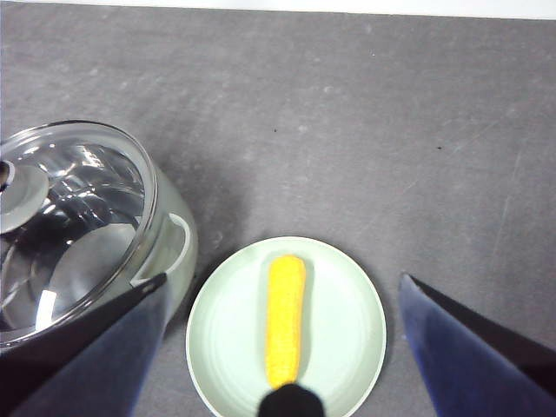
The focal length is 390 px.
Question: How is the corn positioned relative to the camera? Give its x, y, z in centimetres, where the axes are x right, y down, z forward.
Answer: (0.2, 6.9, 40.4)

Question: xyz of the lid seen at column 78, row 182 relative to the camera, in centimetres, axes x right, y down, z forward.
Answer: (-23.8, -2.9, 45.4)

